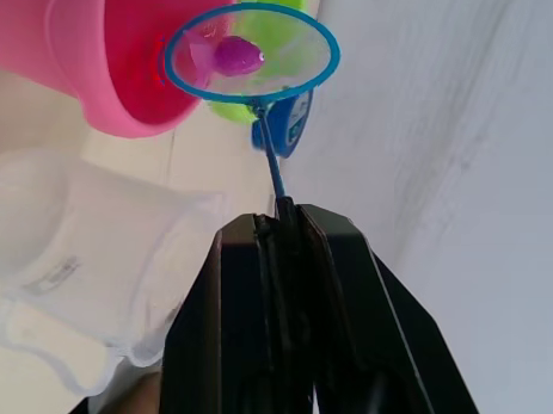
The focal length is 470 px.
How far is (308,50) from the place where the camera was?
0.212m

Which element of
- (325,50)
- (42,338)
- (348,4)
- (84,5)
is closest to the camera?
(84,5)

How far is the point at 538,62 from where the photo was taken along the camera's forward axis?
2.108 ft

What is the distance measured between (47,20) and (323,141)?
689 millimetres

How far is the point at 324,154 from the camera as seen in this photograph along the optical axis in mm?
826

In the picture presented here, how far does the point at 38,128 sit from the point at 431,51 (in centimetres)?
60.4

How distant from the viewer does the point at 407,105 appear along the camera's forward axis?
2.410 ft

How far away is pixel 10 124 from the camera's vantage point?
0.706ft

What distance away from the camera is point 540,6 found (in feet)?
2.031

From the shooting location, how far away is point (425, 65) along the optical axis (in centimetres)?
69.9

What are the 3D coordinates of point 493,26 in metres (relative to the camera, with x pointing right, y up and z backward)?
(0.292, 0.243, -0.646)

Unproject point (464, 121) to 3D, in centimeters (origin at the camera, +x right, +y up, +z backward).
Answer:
(27.6, 12.7, -70.9)

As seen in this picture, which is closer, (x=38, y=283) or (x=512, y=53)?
(x=38, y=283)

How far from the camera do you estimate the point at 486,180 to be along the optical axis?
0.729 metres

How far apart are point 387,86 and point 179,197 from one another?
0.576m

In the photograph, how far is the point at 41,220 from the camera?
0.764 ft

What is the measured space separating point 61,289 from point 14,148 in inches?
2.90

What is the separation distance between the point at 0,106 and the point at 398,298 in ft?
0.693

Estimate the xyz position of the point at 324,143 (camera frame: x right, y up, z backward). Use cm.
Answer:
(8.1, 10.9, -81.5)

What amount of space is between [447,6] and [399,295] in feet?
2.270

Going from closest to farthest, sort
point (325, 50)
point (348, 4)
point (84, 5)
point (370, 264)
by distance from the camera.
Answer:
point (370, 264) < point (84, 5) < point (325, 50) < point (348, 4)

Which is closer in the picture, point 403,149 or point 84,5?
point 84,5

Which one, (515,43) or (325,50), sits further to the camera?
(515,43)
